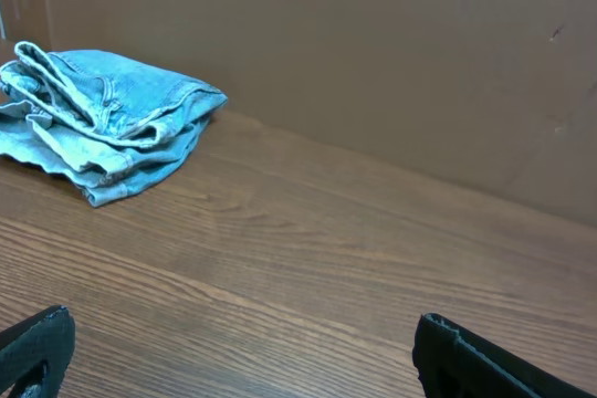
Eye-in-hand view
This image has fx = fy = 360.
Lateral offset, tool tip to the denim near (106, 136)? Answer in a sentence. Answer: The left/right displacement of the denim near (106, 136) relative to the tool tip is 148 millimetres to the left.
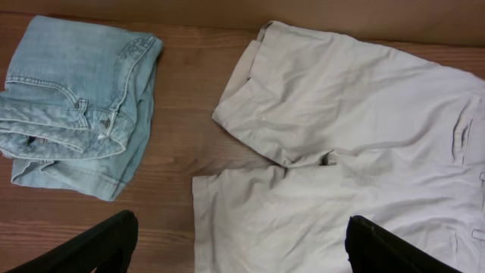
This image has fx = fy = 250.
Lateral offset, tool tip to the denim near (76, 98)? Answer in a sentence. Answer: The left/right displacement of the denim near (76, 98) relative to the tool tip is 274 millimetres to the left.
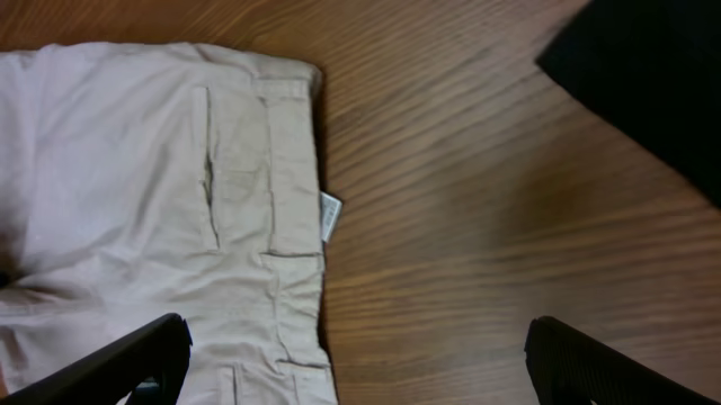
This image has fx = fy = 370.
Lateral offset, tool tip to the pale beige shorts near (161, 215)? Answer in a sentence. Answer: The left/right displacement of the pale beige shorts near (161, 215) relative to the tool tip is 187 millimetres to the left.
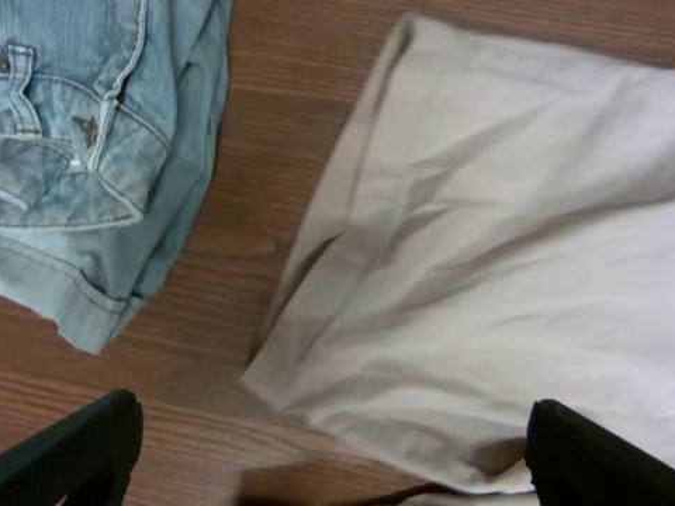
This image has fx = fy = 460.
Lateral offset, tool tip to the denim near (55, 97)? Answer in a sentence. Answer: The left/right displacement of the denim near (55, 97) relative to the tool tip is 160 millimetres to the left.
